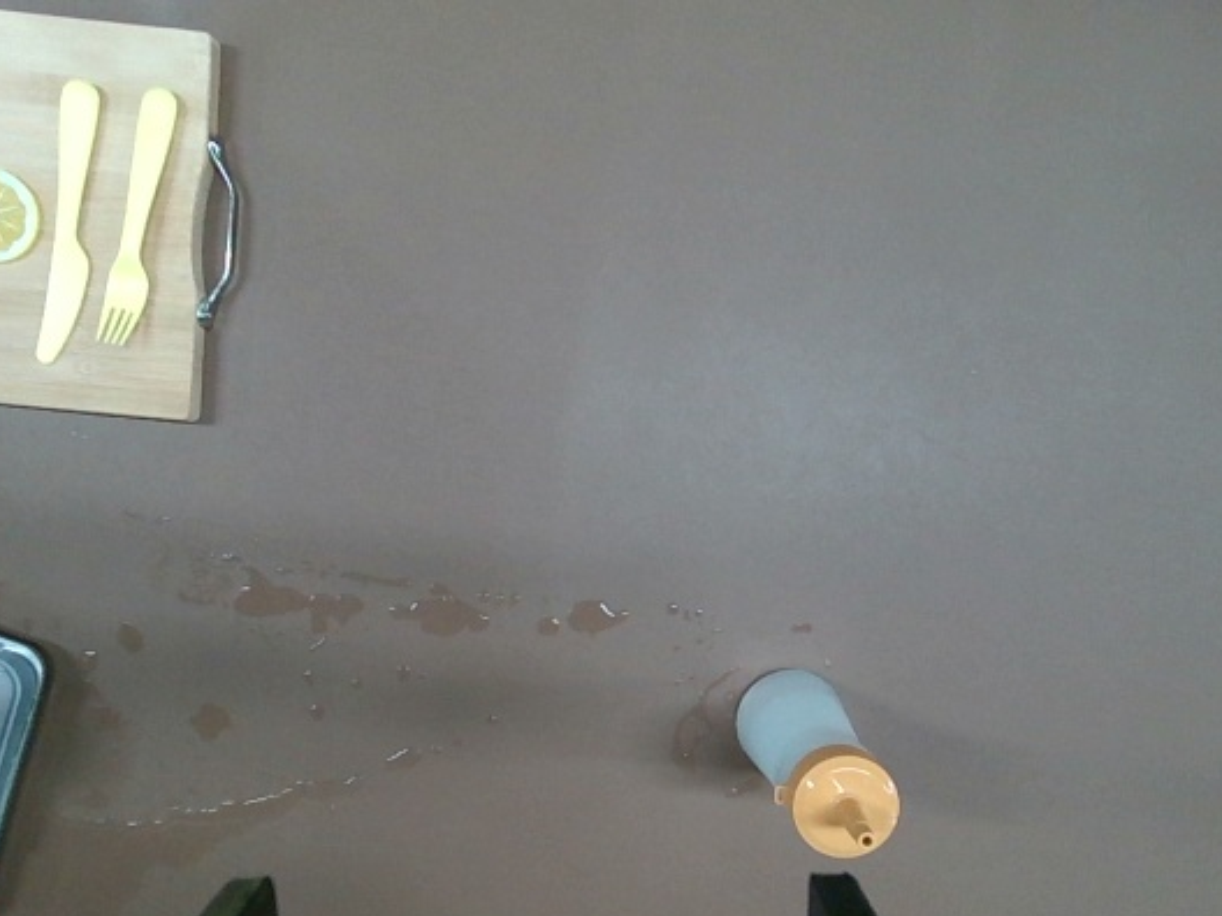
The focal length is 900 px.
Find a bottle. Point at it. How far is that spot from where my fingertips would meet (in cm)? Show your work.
Where the fingertips would meet: pixel (546, 887), depth ≈ 16.4 cm
Bottle: pixel (798, 736), depth ≈ 48.4 cm
Ahead = object depth - fingertip depth = 48.4 - 16.4 = 32.0 cm
Right of the fingertips ≈ 11.5 cm
Down from the fingertips ≈ 3.5 cm
Total distance = √(ahead² + right² + down²) = √(32.0² + 11.5² + 3.5²) = 34.2 cm
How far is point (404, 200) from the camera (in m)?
0.57
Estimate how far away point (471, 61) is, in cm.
56.3
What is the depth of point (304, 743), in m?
0.61
